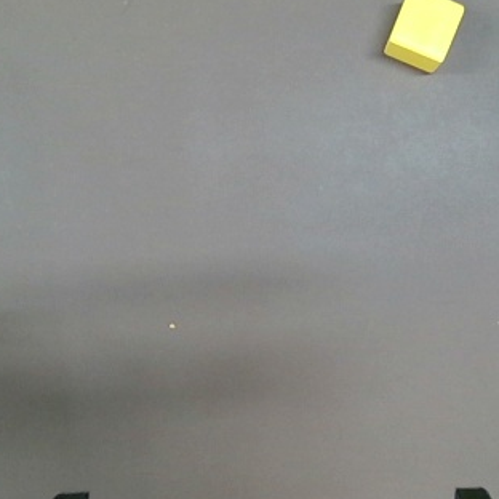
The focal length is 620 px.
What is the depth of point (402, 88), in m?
0.57
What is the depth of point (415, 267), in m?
0.59
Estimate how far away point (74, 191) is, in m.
0.58
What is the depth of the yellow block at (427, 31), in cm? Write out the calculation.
Physical span ≈ 4.8 cm
Endpoints: (398, 19), (451, 41)
Span in pixels = √((451 − 398)² + (41 − 19)²) = 57 px
Distance = focal length × physical span ÷ span in pixels = 620 × 4.8 ÷ 57 = 52.2 cm
